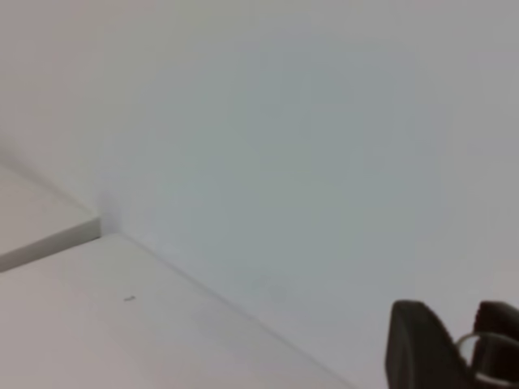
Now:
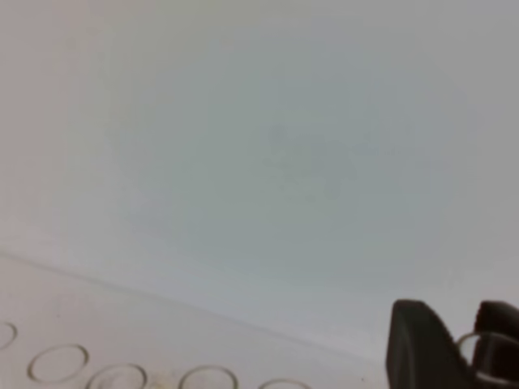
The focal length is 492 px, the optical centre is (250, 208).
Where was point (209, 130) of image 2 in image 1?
[341, 230]
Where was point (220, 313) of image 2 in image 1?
[330, 376]
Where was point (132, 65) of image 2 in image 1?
[286, 164]
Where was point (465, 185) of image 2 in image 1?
out of view
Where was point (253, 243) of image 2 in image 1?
[366, 330]
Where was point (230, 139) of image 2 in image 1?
[358, 243]
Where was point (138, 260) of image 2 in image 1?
[269, 310]
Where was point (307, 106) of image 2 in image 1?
[430, 237]
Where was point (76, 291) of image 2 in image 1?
[218, 324]
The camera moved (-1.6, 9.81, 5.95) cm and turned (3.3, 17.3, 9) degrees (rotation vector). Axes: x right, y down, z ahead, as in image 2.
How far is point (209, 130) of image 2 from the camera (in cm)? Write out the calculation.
Match in image 1: (341, 230)
Lens distortion: small
Corrected for the turn = (341, 230) rotated by (-3.3, -17.3, -9) degrees = (196, 255)
Parallax in y = 255 - 130 = 125 px
Pixels from centre = 255 - 208 = 47 px
Depth = (focal length * move down - pixels from centre * move ahead) / parallax = (492 * 9.81 - 47 * 5.95) / 125 = (4826.52 - 279.65) / 125 = 4546.87 / 125 = 36.4 cm
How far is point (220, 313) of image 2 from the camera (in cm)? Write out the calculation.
Match in image 1: (330, 376)
Lens distortion: small
Corrected for the turn = (330, 376) rotated by (-3.3, -17.3, -9) degrees = (209, 403)
Parallax in y = 403 - 313 = 90 px
Pixels from centre = 403 - 208 = 195 px
Depth = (focal length * move down - pixels from centre * move ahead) / parallax = (492 * 9.81 - 195 * 5.95) / 90 = (4826.52 - 1160.25) / 90 = 3666.27 / 90 = 40.7 cm
